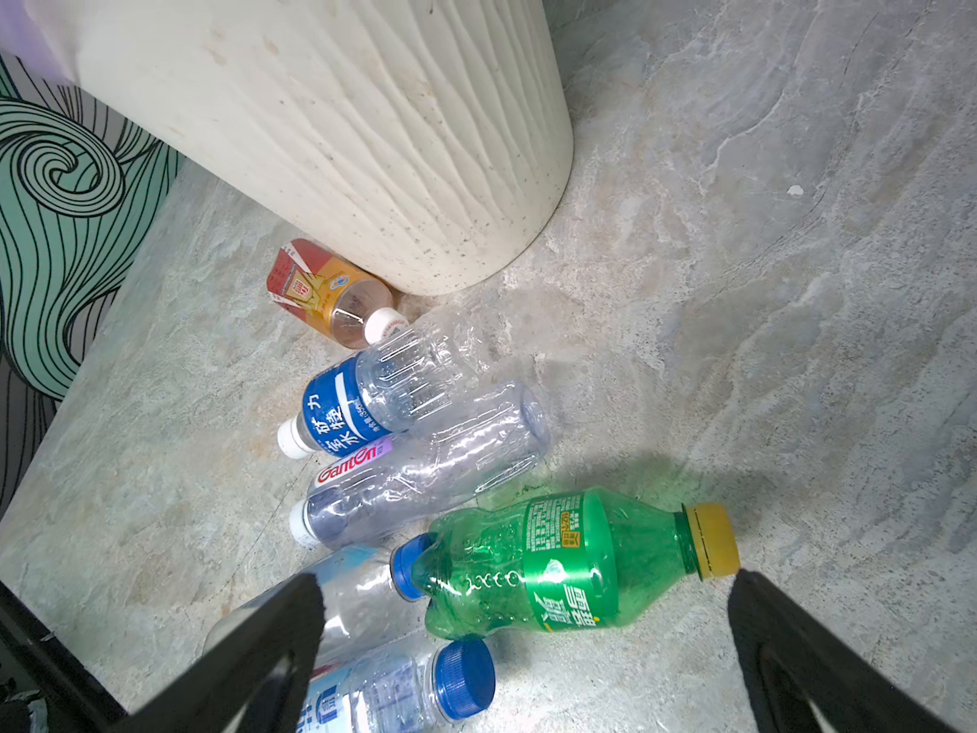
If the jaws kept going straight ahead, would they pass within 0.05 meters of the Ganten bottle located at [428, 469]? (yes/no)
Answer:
no
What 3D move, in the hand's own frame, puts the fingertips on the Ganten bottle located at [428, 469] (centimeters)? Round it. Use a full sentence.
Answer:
You'd move 5 centimeters to the left, 8 centimeters down and 13 centimeters forward.
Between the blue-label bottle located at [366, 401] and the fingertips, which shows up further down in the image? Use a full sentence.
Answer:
In the image, the fingertips appear further down.
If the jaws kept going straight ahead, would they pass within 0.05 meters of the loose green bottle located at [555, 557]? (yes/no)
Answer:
no
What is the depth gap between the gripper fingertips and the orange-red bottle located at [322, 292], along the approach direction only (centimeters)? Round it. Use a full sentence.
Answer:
The fingertips would come level with the orange-red bottle located at [322, 292] after a forward move of 24 centimeters.
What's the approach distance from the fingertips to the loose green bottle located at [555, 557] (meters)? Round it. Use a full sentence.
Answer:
Along where the gripper points, the separation between its tips and the loose green bottle located at [555, 557] is 0.07 meters.
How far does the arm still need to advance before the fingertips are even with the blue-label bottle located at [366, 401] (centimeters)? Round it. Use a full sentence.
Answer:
To be level with the blue-label bottle located at [366, 401], the gripper must still advance 17 centimeters.
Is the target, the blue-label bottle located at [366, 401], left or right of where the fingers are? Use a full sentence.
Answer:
To reach the blue-label bottle located at [366, 401], the hand has to go left.
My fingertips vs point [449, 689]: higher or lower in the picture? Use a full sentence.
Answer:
In the picture, the fingertips appear higher than point [449, 689].
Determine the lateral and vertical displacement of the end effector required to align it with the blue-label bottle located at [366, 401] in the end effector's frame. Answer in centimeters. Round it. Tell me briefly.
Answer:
You'd move 10 centimeters to the left and 5 centimeters down.
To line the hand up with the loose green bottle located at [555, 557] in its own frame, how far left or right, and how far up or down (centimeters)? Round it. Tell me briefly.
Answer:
Move 2 centimeters to the right and 7 centimeters down.
